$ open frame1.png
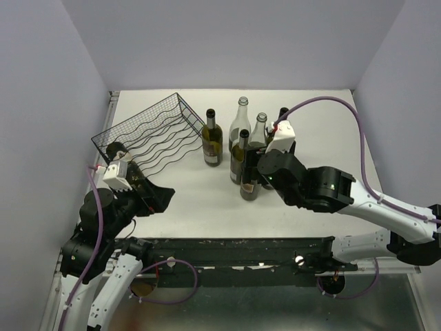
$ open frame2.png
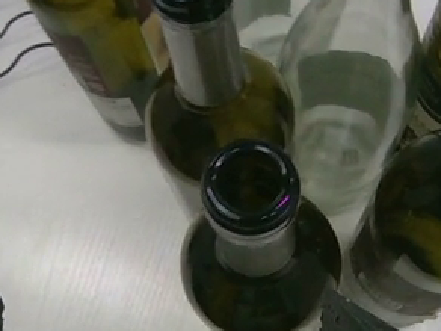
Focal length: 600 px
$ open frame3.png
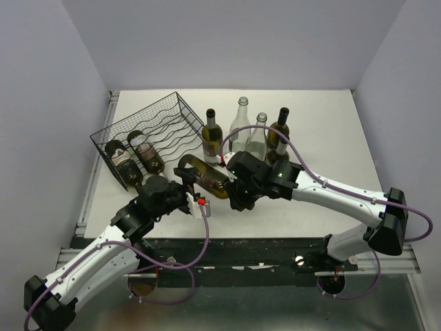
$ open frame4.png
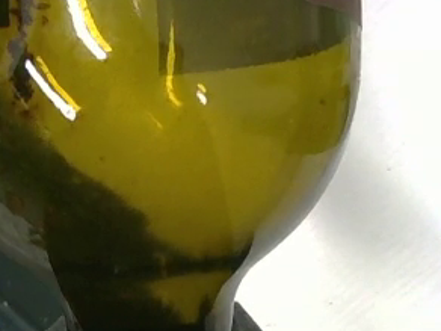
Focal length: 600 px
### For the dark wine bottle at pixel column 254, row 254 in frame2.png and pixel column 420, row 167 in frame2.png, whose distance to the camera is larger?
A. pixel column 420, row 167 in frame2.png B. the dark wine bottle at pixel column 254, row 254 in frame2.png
A.

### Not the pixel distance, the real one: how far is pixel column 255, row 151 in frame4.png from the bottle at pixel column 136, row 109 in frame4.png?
1.8 centimetres

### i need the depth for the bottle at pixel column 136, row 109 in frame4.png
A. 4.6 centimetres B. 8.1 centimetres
B.

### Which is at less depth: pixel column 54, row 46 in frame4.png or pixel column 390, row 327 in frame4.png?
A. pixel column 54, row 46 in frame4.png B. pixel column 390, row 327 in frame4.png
A.

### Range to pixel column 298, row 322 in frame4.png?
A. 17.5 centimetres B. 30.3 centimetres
B.

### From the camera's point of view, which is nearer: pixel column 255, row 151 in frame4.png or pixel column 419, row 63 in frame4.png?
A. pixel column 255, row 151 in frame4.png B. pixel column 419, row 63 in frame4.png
A.

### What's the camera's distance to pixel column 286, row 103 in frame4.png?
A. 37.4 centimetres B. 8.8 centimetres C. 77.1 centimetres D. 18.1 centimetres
B.

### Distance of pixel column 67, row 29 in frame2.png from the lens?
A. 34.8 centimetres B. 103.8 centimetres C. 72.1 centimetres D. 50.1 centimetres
A.

